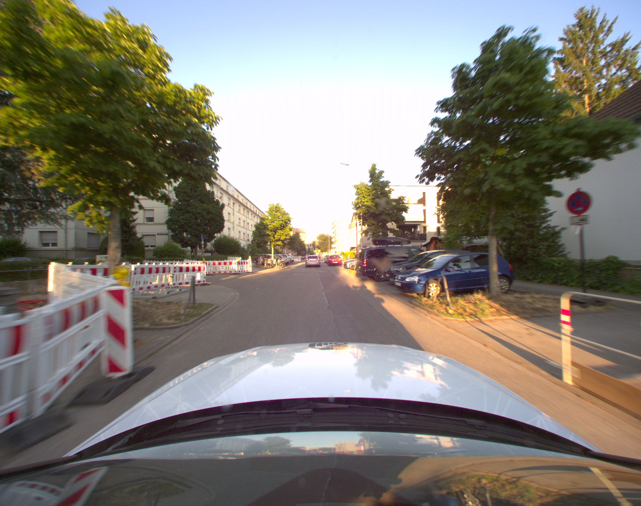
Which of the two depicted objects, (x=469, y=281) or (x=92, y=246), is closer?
(x=469, y=281)

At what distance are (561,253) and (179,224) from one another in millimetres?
29020

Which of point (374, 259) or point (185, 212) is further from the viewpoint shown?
point (185, 212)

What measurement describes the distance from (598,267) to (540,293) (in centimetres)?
245

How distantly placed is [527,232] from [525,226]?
30 cm

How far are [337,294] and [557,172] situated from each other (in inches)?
285

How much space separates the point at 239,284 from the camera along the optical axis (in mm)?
13402

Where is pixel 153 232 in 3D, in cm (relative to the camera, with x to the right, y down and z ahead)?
(-2048, -226, 2866)

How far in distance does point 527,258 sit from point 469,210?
5.68 meters

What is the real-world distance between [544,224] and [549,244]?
1.16 meters

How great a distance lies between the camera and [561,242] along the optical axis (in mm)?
11435

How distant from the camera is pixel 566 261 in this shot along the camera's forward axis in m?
9.29

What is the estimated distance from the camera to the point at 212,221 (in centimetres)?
2576

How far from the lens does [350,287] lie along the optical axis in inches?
442

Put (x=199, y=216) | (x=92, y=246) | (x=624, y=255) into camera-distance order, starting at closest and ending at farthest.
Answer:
(x=624, y=255) < (x=199, y=216) < (x=92, y=246)

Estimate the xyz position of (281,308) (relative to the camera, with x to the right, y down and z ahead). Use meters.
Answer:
(-1.27, 1.63, 6.97)

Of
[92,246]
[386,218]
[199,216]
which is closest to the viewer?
[386,218]

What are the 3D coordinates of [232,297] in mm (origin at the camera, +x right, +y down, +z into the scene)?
(-3467, 1684, 8948)

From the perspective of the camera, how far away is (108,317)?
2.99 metres

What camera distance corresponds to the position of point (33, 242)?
77.4 ft

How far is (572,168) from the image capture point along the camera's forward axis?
18.7 ft

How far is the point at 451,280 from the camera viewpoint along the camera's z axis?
807 centimetres

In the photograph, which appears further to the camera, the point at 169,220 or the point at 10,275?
the point at 169,220
